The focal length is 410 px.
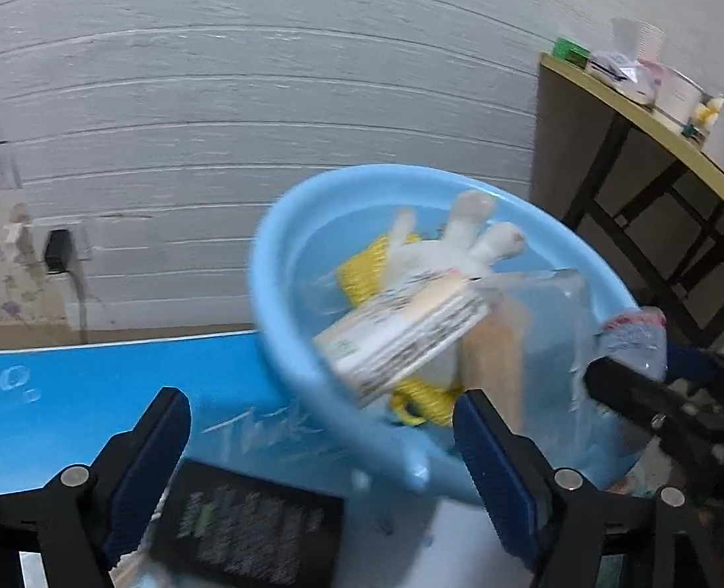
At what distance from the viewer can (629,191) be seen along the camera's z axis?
810mm

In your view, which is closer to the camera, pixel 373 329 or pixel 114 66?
pixel 373 329

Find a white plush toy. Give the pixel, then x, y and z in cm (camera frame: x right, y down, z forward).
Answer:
(456, 239), at (5.6, -3.1, 23.1)

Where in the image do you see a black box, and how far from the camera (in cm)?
[251, 530], 16.1 cm

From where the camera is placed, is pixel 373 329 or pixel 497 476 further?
pixel 373 329

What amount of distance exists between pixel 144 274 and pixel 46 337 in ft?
1.016

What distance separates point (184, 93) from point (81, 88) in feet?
0.525

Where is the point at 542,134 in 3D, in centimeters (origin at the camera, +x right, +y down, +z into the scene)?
(37.0, -31.4, 71.7)

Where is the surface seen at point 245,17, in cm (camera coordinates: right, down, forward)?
(-14.7, -37.1, 43.6)

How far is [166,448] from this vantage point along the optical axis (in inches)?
3.41

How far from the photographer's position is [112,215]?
0.586m

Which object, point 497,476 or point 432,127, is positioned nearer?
point 497,476

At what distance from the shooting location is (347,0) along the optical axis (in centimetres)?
45.5

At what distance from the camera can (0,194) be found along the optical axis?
468mm

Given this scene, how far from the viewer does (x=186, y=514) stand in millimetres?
156

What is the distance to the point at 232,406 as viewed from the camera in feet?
0.760

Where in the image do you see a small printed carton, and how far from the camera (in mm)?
(404,332), 153 mm

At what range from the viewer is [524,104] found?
2.154 feet

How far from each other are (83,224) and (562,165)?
96.5 centimetres

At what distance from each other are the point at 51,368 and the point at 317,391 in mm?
202

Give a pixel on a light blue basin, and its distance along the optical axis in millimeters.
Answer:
[291, 345], 155 millimeters

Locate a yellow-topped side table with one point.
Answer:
[668, 133]
